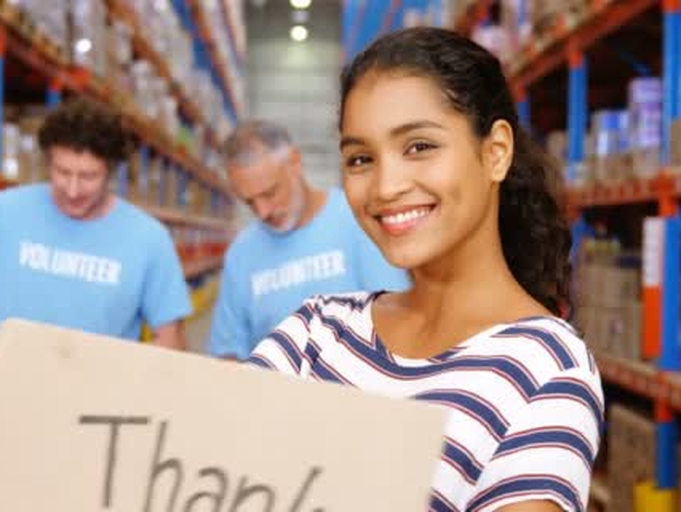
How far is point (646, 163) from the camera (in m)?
4.273
